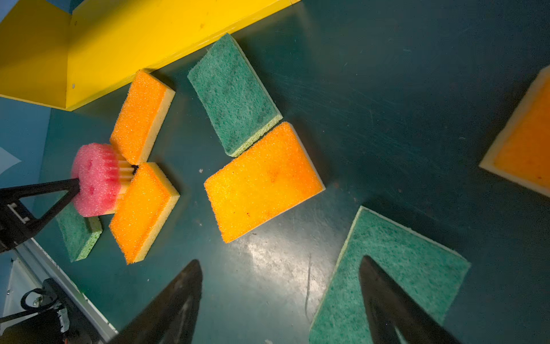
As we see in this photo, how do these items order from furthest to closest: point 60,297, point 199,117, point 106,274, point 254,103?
point 60,297 → point 106,274 → point 199,117 → point 254,103

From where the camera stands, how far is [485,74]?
0.141m

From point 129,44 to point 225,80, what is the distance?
9.06 inches

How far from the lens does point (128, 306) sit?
0.287 metres

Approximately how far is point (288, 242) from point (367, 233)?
0.078 metres

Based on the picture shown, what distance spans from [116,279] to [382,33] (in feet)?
1.533

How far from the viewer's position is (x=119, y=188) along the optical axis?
270mm

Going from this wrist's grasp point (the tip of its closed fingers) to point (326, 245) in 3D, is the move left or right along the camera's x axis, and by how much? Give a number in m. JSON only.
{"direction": "right", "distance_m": 0.047}

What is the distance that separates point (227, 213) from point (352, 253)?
0.123 meters

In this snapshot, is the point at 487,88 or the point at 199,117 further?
the point at 199,117

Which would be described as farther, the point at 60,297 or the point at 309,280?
the point at 60,297

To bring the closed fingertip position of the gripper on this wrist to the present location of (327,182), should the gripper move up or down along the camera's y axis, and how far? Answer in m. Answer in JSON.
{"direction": "up", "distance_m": 0.028}

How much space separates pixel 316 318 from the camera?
0.525 ft

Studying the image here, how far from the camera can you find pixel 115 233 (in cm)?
27.4

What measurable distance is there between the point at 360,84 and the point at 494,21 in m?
0.096

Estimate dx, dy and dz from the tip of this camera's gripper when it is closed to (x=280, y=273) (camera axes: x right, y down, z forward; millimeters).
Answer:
(5, 59, 100)

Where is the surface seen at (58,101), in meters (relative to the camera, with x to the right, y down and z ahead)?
(-0.437, -0.103, 0.385)

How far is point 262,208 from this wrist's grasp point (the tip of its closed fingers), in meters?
0.091

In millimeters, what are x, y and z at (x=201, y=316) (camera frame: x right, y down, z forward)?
(-90, 178, 231)

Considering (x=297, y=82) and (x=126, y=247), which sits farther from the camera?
(x=126, y=247)

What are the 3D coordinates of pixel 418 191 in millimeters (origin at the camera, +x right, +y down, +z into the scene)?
(112, 26, 153)

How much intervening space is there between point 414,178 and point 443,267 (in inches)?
2.33

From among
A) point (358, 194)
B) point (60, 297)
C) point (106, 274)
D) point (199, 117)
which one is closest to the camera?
point (358, 194)

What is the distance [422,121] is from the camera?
0.155 metres

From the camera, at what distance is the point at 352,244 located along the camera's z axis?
152mm

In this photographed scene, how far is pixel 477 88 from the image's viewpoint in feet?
0.469

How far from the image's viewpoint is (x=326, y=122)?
186 millimetres
